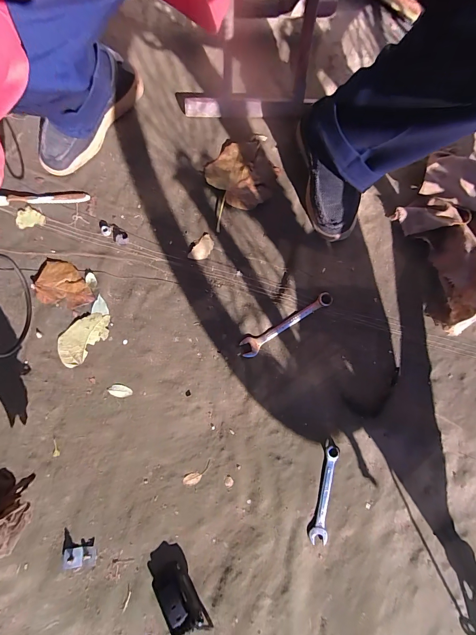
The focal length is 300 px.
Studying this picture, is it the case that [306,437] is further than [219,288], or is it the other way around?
[219,288]

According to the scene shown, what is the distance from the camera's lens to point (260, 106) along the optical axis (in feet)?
2.102

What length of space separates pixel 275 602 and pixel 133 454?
313mm

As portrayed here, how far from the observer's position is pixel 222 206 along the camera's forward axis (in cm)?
60.5

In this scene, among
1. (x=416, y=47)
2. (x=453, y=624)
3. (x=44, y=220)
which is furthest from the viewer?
(x=44, y=220)

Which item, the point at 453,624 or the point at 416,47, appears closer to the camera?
the point at 416,47

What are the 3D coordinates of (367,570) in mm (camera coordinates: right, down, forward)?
(201, 392, 472)

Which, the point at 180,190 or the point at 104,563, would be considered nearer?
the point at 104,563

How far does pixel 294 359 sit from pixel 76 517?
44.4 centimetres

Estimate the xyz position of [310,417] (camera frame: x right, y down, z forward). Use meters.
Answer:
(0.125, 0.172, 0.525)

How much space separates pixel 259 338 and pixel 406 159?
35.8 cm

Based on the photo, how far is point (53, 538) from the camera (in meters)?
0.486

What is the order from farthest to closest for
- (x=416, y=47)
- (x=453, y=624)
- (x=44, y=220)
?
(x=44, y=220)
(x=453, y=624)
(x=416, y=47)

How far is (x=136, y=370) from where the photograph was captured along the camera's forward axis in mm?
542

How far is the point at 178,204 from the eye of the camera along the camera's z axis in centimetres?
61.8

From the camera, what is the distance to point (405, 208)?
23.02 inches

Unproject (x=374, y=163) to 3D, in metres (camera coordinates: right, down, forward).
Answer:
(0.214, -0.242, 0.478)

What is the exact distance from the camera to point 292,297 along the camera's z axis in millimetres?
562

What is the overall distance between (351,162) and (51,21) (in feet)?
1.358

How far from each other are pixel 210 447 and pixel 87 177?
58.7 cm

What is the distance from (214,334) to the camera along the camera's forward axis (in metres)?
0.557

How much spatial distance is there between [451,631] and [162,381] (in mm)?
579

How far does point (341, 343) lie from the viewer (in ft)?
1.832
